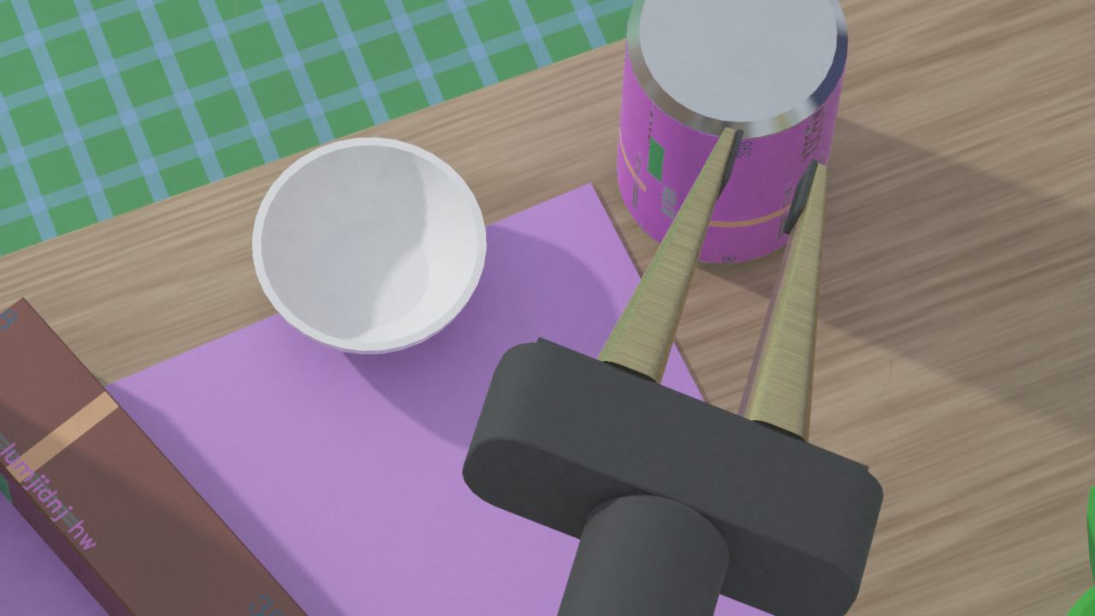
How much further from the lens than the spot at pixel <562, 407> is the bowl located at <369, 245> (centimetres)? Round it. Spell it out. twenty-four centimetres
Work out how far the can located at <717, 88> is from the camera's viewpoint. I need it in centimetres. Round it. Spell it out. one hundred fifty-five centimetres
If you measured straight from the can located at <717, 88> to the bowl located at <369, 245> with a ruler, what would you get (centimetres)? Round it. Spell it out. sixteen centimetres
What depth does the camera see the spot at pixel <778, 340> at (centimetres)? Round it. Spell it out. one hundred forty-four centimetres
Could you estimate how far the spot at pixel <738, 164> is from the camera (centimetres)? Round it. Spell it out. one hundred fifty-six centimetres
